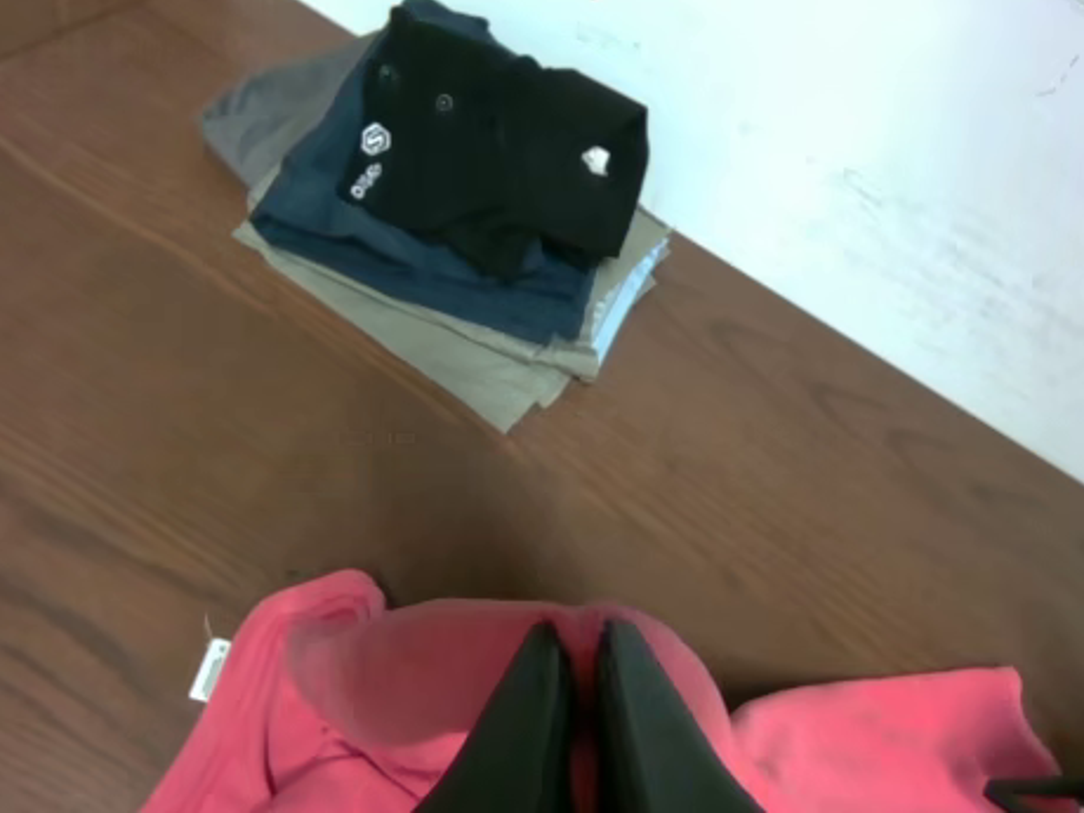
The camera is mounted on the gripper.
need width of the cloth near (498, 156)
No need to be exact. Don't use digits. -> twenty-two centimetres
Checking: how far is the navy garment near (314, 225) from my camera right now? No need to be exact. Don't use digits. -> fifty-five centimetres
